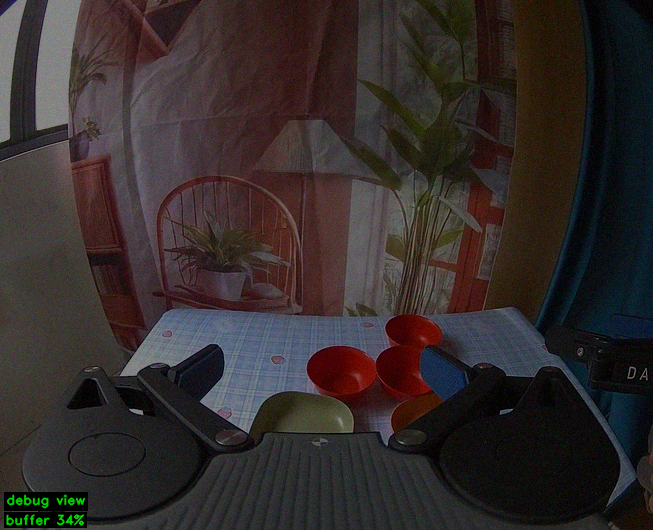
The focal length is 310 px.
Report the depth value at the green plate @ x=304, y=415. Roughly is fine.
0.43 meters
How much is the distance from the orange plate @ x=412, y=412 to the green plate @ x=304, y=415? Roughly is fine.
0.17 meters
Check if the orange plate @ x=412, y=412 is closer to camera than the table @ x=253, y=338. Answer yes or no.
Yes
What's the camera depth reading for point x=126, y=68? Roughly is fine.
0.52 meters
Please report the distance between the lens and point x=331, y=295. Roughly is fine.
0.77 meters
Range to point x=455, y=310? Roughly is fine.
0.73 meters
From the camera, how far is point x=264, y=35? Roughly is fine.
0.49 meters
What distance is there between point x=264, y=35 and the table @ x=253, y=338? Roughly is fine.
0.64 meters
